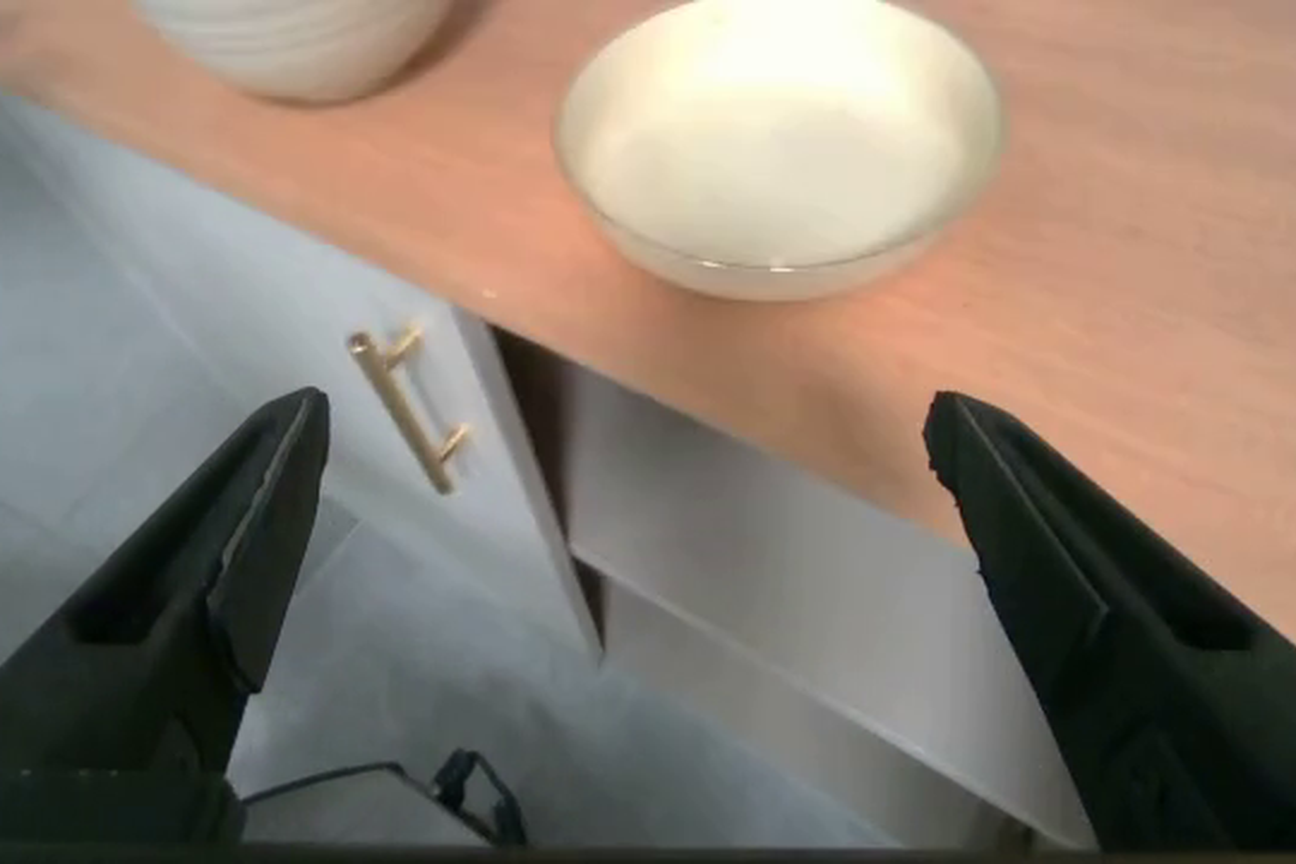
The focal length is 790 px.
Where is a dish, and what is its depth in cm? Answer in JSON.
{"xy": [776, 140], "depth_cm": 27.3}
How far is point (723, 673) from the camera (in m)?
0.78
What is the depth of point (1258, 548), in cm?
18.1
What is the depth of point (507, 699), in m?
0.94
